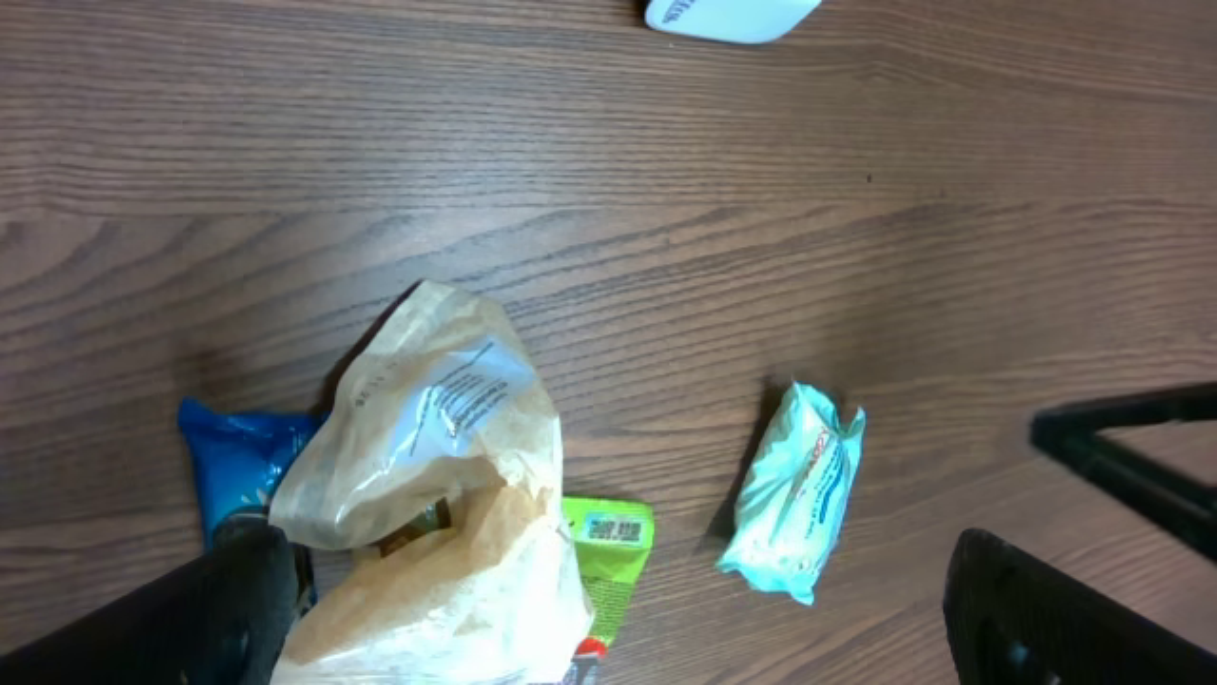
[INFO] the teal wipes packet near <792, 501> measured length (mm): 120
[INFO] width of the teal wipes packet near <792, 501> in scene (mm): 63
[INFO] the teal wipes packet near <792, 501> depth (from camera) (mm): 350
